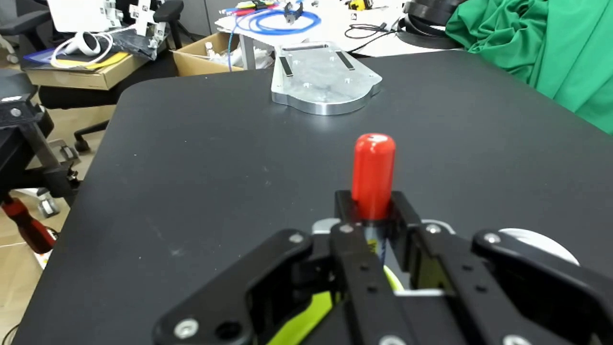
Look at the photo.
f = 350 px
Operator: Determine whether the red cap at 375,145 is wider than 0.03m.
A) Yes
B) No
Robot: B)
